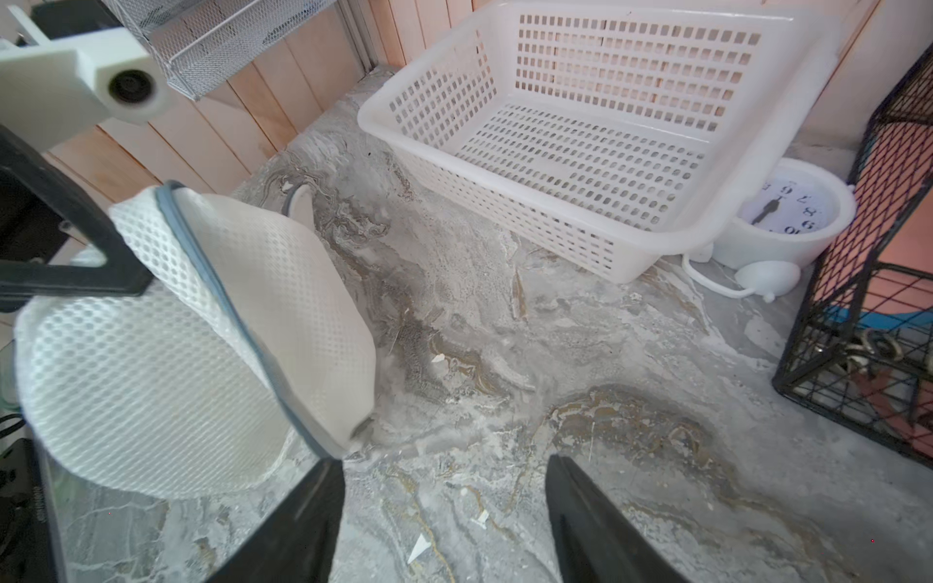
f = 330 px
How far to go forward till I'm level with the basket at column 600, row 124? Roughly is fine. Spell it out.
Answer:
Thirty-eight centimetres.
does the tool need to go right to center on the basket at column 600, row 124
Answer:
Yes.
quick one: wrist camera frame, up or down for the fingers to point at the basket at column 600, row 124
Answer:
Up.
